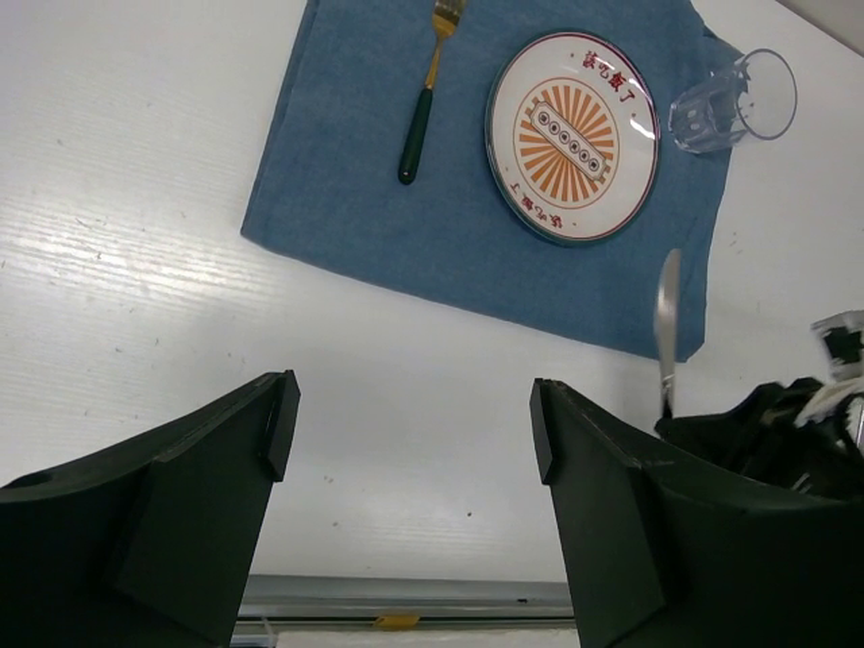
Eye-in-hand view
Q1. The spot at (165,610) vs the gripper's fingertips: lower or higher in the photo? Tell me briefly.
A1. In the photo, the spot at (165,610) appears lower than the gripper's fingertips.

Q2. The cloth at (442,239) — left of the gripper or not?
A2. Nope

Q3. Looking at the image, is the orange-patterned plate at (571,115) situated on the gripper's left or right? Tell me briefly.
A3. Right, no doubt.

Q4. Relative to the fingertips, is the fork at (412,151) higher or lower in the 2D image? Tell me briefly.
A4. In the 2D image, the fork at (412,151) appears higher than the fingertips.

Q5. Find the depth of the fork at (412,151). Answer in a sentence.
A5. It's roughly 447 millimetres from the lens.

